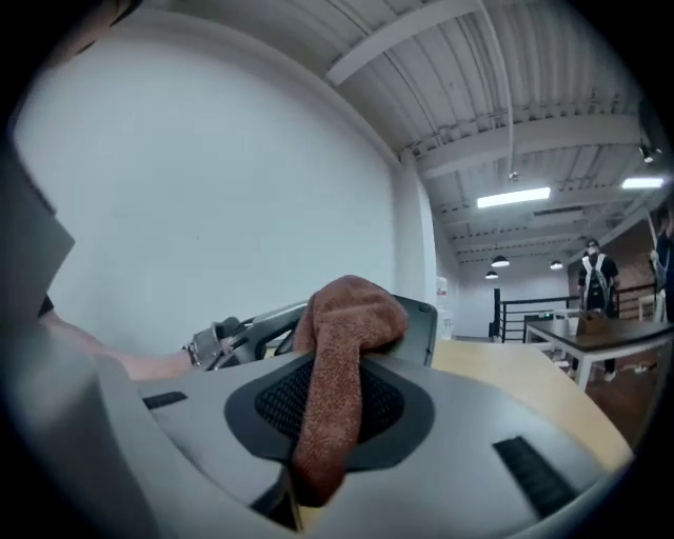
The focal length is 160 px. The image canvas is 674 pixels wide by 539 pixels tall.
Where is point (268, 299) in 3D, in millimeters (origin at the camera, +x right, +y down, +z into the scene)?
(-298, 138, 664)

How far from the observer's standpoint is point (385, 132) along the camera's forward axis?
1.580m

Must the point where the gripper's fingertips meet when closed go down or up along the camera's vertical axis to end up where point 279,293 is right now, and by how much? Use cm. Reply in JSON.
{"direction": "down", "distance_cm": 6.2}

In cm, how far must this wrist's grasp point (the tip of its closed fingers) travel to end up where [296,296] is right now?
68.7

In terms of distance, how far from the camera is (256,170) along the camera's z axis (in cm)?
64.5

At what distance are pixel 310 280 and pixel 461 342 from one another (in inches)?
35.81

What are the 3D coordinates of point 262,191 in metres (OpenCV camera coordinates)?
(-0.344, -0.367, 0.670)

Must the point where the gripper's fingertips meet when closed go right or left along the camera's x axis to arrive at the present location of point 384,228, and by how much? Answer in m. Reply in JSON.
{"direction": "right", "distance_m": 0.473}

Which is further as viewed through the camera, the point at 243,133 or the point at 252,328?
the point at 243,133

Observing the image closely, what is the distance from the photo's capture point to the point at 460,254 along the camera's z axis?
4834 mm

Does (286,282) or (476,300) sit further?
(476,300)

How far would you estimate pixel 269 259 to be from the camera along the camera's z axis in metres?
0.684

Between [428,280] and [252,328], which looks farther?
[428,280]

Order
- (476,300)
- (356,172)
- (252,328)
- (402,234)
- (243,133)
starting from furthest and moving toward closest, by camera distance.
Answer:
(476,300) > (402,234) > (356,172) > (243,133) > (252,328)

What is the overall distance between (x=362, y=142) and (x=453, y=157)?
1.206 metres

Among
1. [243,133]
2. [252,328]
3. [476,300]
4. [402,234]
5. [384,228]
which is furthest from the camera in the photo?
[476,300]

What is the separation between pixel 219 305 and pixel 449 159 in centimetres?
259.8

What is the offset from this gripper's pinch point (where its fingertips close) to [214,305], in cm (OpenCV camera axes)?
(-45.2, 8.9, 40.2)

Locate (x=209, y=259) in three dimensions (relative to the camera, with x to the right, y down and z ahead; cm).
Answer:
(-47.9, -3.4, 50.9)

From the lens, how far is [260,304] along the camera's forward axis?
63.9 centimetres

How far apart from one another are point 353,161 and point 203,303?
4.617 ft

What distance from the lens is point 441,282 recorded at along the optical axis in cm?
195.4

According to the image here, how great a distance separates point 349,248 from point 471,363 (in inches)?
35.37

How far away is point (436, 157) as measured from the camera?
1.628 m

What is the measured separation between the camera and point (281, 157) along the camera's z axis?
0.739 m

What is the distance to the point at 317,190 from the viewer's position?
0.903 metres

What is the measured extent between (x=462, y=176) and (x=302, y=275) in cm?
301.5
